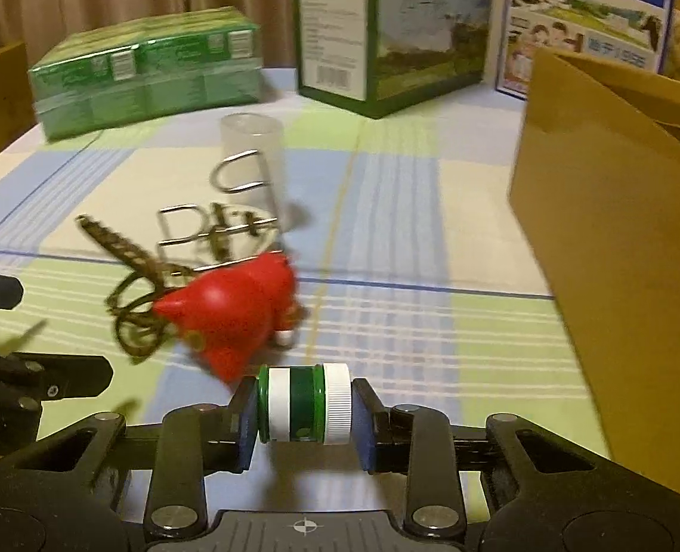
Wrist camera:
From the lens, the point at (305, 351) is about 224 millimetres away.
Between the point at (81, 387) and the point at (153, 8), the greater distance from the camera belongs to the point at (153, 8).
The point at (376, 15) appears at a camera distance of 386 millimetres.
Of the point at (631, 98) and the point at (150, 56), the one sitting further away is the point at (150, 56).
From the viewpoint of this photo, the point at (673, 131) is 279 millimetres away.
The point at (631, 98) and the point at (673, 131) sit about 57 millimetres from each other.
